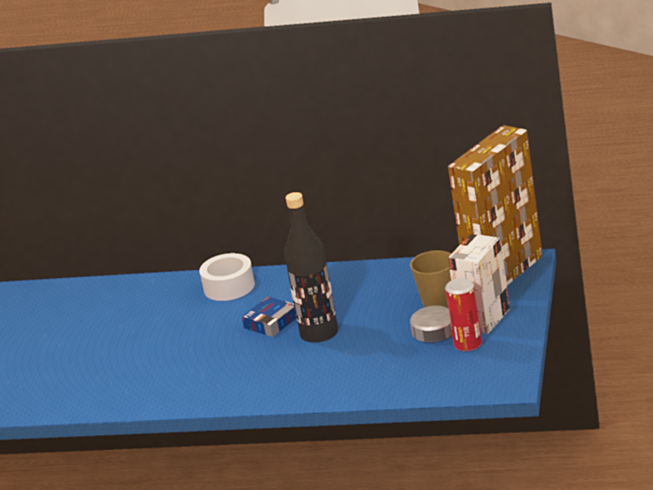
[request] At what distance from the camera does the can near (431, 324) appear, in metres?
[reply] approximately 4.1 meters
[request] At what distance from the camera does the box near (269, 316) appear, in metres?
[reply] approximately 4.2 meters
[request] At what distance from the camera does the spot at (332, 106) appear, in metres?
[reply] approximately 4.6 meters
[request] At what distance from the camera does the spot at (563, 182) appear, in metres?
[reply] approximately 4.6 meters
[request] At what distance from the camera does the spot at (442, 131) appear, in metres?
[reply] approximately 4.6 meters
